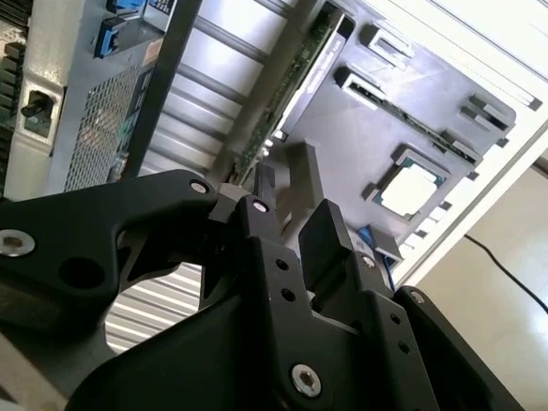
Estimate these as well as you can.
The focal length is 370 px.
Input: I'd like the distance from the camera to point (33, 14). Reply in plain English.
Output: From where the picture was taken, point (33, 14) is about 140 millimeters away.
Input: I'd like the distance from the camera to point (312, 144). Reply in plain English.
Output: From where the picture was taken, point (312, 144) is about 338 millimeters away.
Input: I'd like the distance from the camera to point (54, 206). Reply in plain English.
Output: From where the picture was taken, point (54, 206) is about 75 millimeters away.
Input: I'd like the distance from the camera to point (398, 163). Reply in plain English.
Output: From where the picture was taken, point (398, 163) is about 334 millimeters away.
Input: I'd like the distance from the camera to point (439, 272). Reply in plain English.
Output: From where the picture was taken, point (439, 272) is about 1506 millimeters away.
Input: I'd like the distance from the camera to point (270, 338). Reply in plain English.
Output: From where the picture was taken, point (270, 338) is about 65 millimeters away.
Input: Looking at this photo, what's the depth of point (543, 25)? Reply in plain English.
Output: Point (543, 25) lies at roughly 294 millimeters from the camera.
